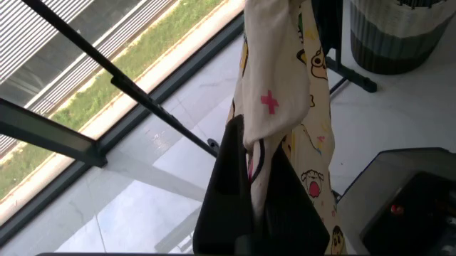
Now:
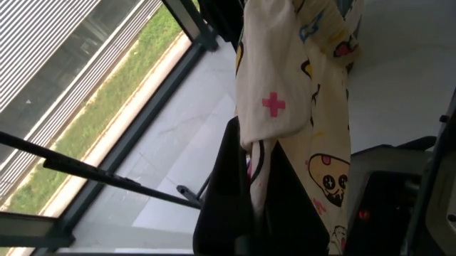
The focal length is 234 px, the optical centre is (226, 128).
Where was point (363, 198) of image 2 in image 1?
[399, 193]
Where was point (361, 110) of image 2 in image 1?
[418, 109]
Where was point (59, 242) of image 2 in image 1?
[94, 161]
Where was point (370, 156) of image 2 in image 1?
[419, 155]
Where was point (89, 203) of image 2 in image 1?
[123, 135]
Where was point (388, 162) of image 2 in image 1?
[439, 166]
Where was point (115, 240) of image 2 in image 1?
[141, 173]
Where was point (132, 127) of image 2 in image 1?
[175, 74]
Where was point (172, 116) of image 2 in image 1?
[215, 72]
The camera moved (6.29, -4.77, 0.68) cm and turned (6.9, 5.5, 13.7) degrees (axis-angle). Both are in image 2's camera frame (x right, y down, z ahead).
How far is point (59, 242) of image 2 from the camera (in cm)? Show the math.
Same point in image 1: (94, 161)
Lens distortion: small
With the camera's turn undone = (94, 161) rotated by (-6.9, -5.5, -13.7) degrees = (74, 230)
Disparity in x = 74 - 59 = 15 px
Pixels from centre = 74 - 226 = -152 px
Depth = (focal length · move right - pixels from centre · move ahead) / disparity = (234 · 6.29 - (-152) · 0.68) / 15 = (1471.86 - (-103.36)) / 15 = 1575.22 / 15 = 105.0 cm
